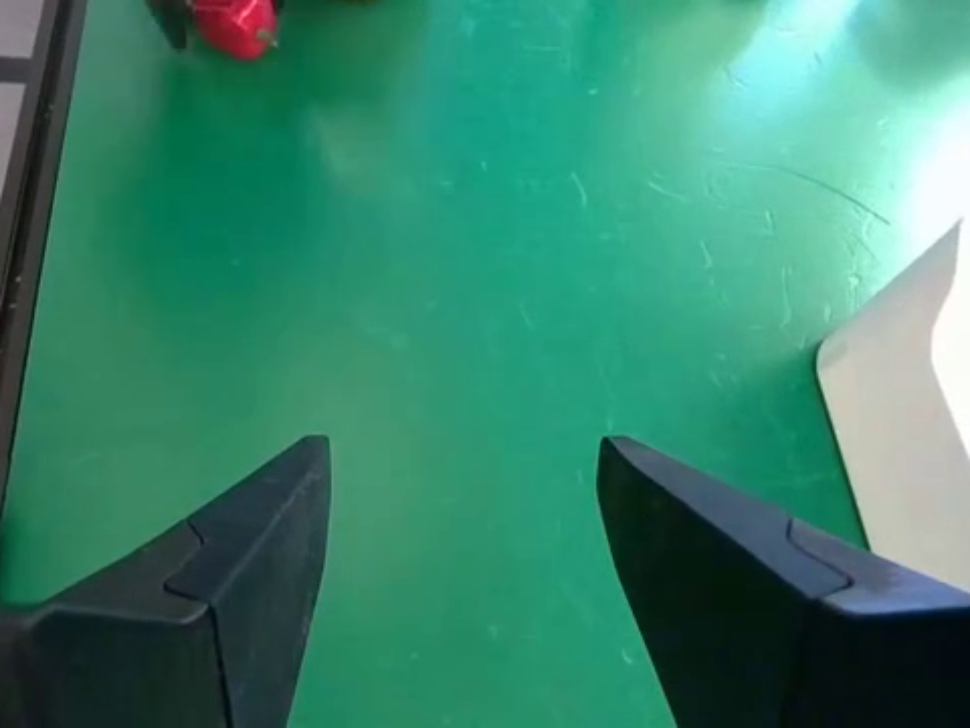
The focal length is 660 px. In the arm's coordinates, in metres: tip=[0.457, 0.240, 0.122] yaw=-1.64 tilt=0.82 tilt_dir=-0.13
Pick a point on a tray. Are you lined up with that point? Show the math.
Tray: at (898, 385)
Where the gripper would land if lowered straight down: (422, 585)
Offset right in the image ≈ 0.167 m
Offset up in the image ≈ 0.066 m
Image right, in the arm's axes = (cos(yaw), sin(yaw)) = (cos(-1.64), sin(-1.64)) = (-0.069, -0.998)
Image up, in the arm's axes = (-sin(yaw), cos(yaw)) = (0.998, -0.069)
Move = offset right × image right + offset up × image up = 0.167 × (-0.069, -0.998) + 0.066 × (0.998, -0.069) = (0.054, -0.171) m
New position = tip + move = (0.457, 0.240) + (0.054, -0.171) = (0.511, 0.069) m
Length of the move = √(0.054² + (-0.171)²) = 0.179 m
Lined up (within 0.02 m)? 0.179 ≥ 0.02, so no
